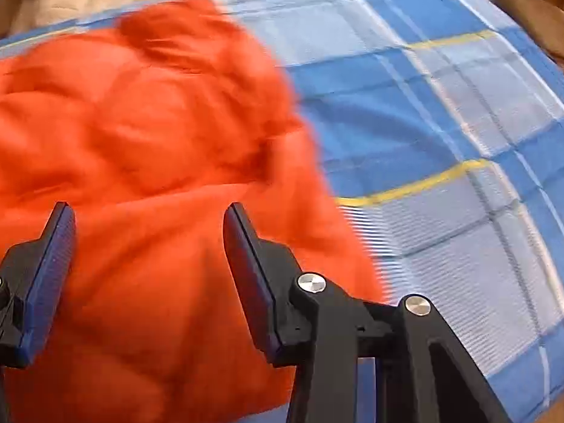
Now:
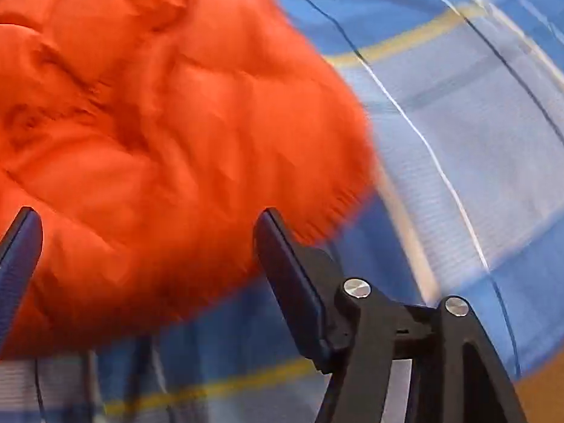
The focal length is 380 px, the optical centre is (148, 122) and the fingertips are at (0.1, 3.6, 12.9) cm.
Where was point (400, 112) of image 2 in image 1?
[399, 258]
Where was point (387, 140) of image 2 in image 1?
[385, 284]
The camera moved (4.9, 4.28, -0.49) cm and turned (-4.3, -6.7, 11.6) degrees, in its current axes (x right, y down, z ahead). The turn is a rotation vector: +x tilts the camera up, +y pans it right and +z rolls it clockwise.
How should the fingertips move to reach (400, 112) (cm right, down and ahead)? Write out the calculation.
Match in image 1: (399, 258)
Lens distortion: too large to triangulate
Depth by eye ~ 17.7 cm
Right of the camera ~ 14.0 cm
Down from the camera ~ -0.6 cm
From the fingertips = (right, down, depth) - fingertips = (14.0, -0.6, 17.7) - (0.1, 3.6, 12.9) = (13.9, -4.2, 4.8) cm
Would closing now pinch that exact spot? no
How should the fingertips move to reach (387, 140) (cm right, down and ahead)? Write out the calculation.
Match in image 1: (385, 284)
Lens distortion: too large to triangulate
Depth by eye ~ 17.1 cm
Right of the camera ~ 12.6 cm
Down from the camera ~ 0.9 cm
From the fingertips = (right, down, depth) - fingertips = (12.6, 0.9, 17.1) - (0.1, 3.6, 12.9) = (12.5, -2.7, 4.2) cm
Would closing now pinch that exact spot? no
